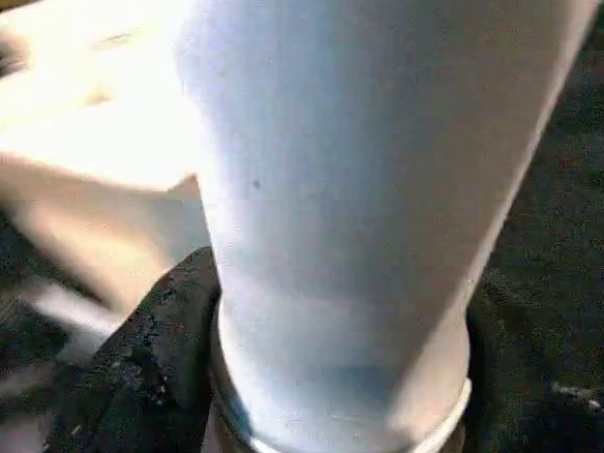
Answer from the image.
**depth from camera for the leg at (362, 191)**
4.8 centimetres

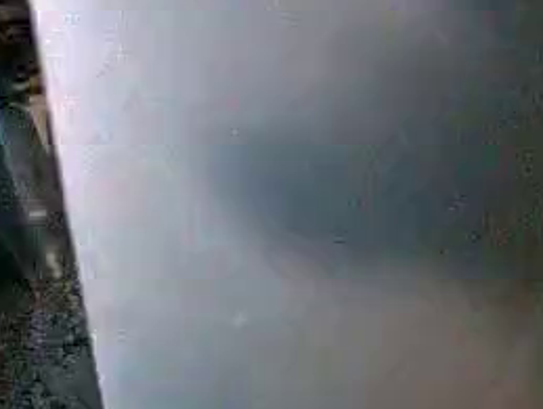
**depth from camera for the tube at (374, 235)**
5.0 centimetres

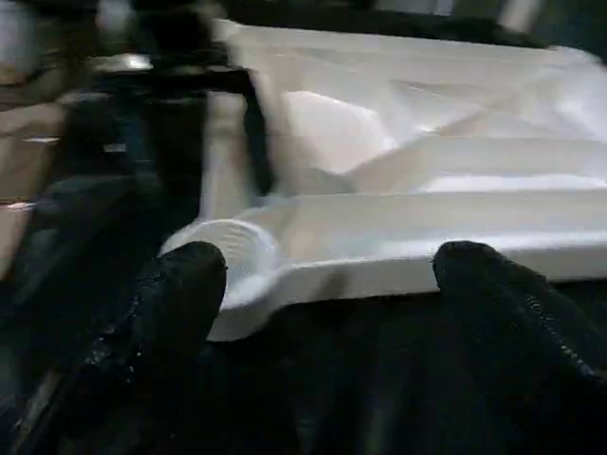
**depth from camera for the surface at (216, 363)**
15.7 centimetres

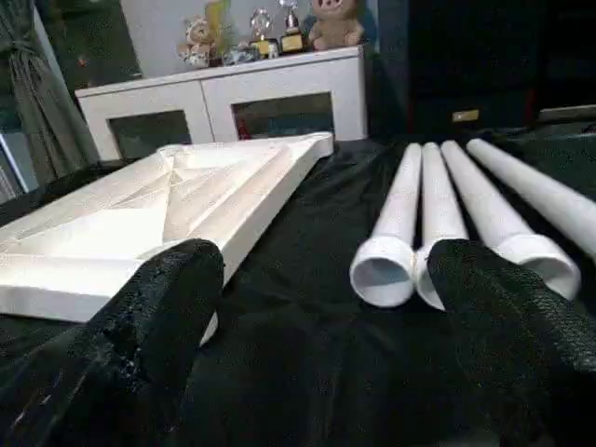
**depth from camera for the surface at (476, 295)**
7.9 centimetres

